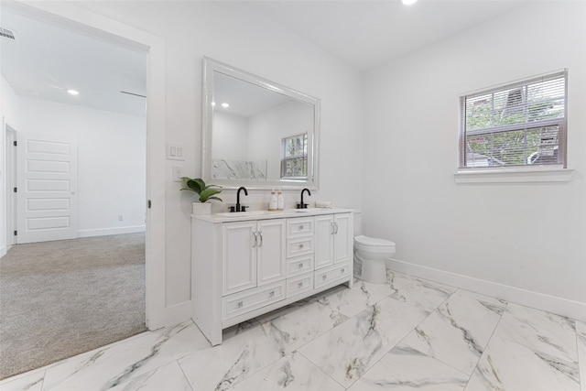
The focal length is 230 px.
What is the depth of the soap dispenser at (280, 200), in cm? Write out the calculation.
Edges: (280, 189), (280, 210)
Actual size ≈ 20.2 cm
Size in the image = 210 - 189 = 21 px
Distance = focal length × actual size / size in the image = 230 × 20.2 / 21 = 221.2 cm
